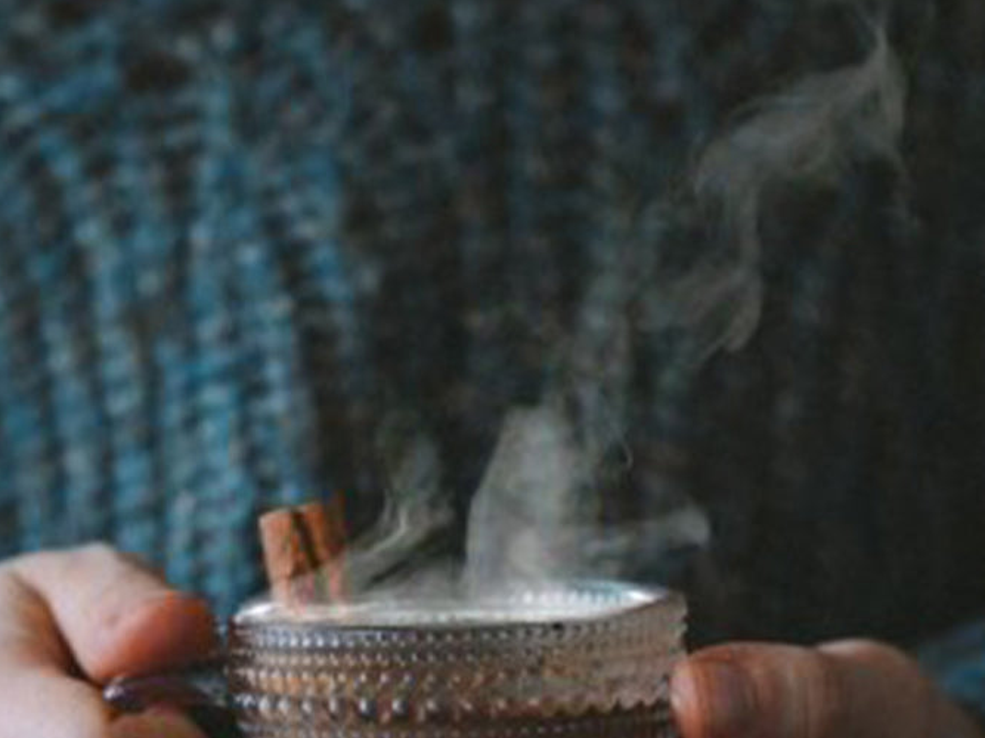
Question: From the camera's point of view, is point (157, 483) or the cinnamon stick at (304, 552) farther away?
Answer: point (157, 483)

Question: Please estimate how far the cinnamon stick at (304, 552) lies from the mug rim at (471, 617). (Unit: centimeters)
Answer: 4 cm

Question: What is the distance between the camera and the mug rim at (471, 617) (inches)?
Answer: 33 in

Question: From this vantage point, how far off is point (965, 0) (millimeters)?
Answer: 1034 mm

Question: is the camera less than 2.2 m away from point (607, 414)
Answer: yes

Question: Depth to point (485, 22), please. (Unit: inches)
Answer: 40 in

